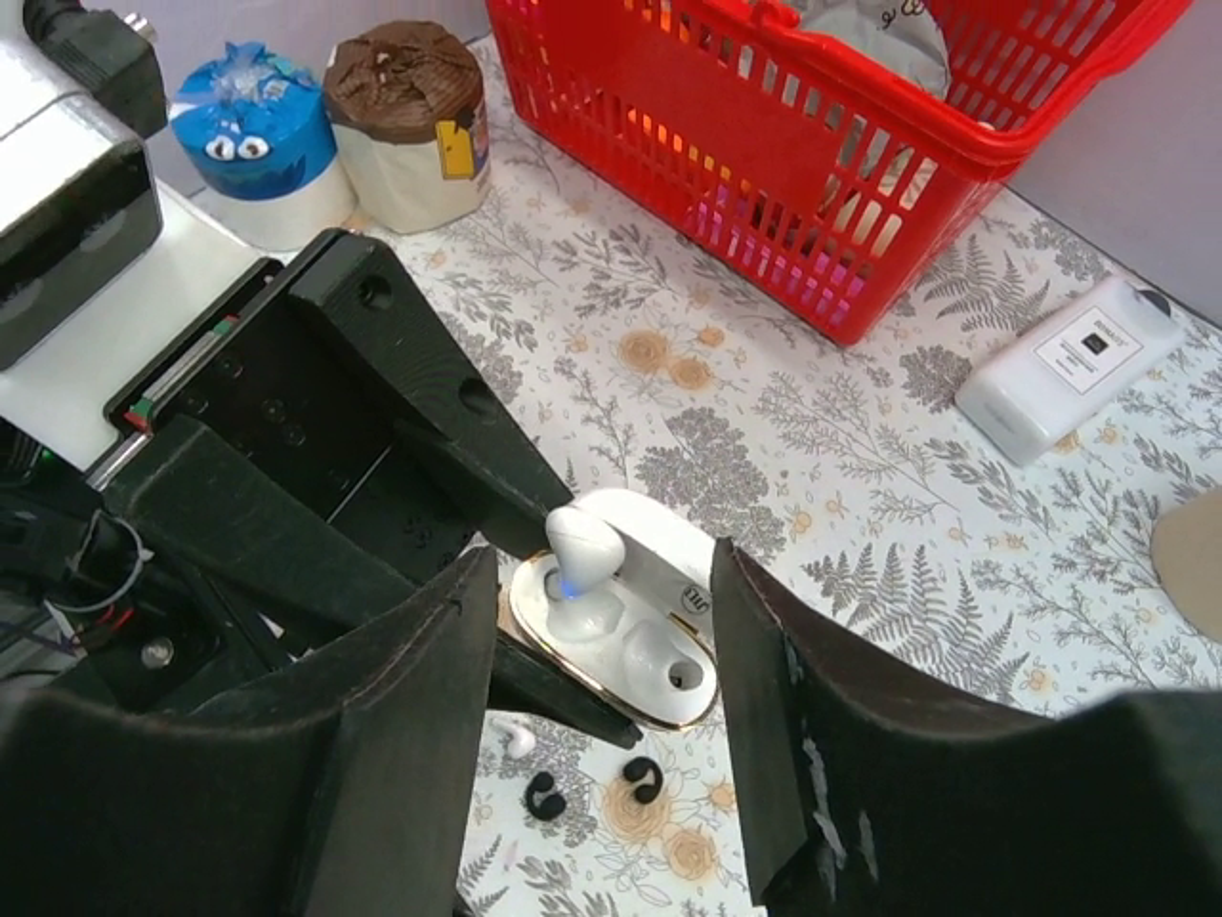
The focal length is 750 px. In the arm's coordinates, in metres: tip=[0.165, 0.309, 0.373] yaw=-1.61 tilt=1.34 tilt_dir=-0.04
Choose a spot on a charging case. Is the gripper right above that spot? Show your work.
Charging case: pixel (634, 639)
Going straight down, the gripper lands at: (605, 592)
Offset right in the image ≈ 0.007 m
Offset up in the image ≈ -0.009 m
Image right, in the arm's axes = (cos(yaw), sin(yaw)) = (cos(-1.61), sin(-1.61)) = (-0.039, -0.999)
Image up, in the arm's axes = (-sin(yaw), cos(yaw)) = (0.999, -0.039)
Move = offset right × image right + offset up × image up = 0.007 × (-0.039, -0.999) + (-0.009) × (0.999, -0.039) = (-0.009, -0.007) m
Target = tip + move = (0.165, 0.309) + (-0.009, -0.007) = (0.156, 0.302) m
Length of the move = √((-0.009)² + (-0.007)²) = 0.011 m
Lined up (within 0.02 m)? 0.011 < 0.02, so yes
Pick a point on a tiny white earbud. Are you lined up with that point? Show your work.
Tiny white earbud: pixel (587, 545)
Going straight down, the gripper lands at: (605, 592)
Offset right in the image ≈ -0.003 m
Offset up in the image ≈ 0.007 m
Image right, in the arm's axes = (cos(yaw), sin(yaw)) = (cos(-1.61), sin(-1.61)) = (-0.039, -0.999)
Image up, in the arm's axes = (-sin(yaw), cos(yaw)) = (0.999, -0.039)
Move = offset right × image right + offset up × image up = -0.003 × (-0.039, -0.999) + 0.007 × (0.999, -0.039) = (0.007, 0.003) m
Target = tip + move = (0.165, 0.309) + (0.007, 0.003) = (0.172, 0.312) m
Length of the move = √(0.007² + 0.003²) = 0.008 m
Lined up (within 0.02 m)? 0.008 < 0.02, so yes
